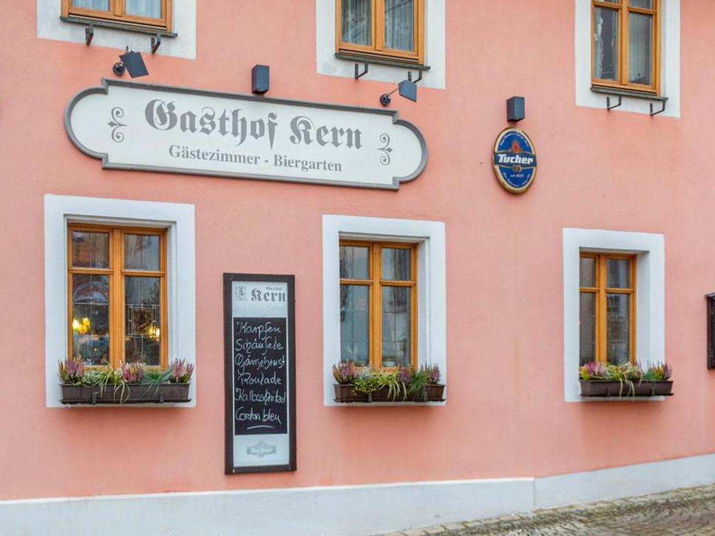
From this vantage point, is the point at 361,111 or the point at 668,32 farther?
the point at 668,32

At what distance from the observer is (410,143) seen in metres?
8.39

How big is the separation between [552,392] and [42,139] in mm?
5044

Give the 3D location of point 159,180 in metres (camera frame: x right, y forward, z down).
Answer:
(-1.57, 7.47, -0.69)

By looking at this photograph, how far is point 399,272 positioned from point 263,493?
7.57 ft

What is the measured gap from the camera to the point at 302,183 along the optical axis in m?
7.97

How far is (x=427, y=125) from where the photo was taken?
335 inches

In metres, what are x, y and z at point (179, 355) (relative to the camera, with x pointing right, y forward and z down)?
(-1.41, 7.47, 0.70)

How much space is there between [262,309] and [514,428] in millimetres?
2652

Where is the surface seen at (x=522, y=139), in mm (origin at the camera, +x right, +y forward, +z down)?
(1508, 8864, -1177)

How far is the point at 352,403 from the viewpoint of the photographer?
7.93 meters

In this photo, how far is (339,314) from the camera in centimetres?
809

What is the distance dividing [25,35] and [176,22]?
1.18 meters

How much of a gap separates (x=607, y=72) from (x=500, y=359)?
313cm

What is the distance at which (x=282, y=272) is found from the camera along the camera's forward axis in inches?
311

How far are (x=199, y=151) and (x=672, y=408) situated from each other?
209 inches

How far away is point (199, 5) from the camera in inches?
303

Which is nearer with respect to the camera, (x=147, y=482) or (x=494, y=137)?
(x=147, y=482)

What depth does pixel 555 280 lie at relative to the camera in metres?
9.02

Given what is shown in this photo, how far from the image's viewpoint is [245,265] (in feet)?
25.4
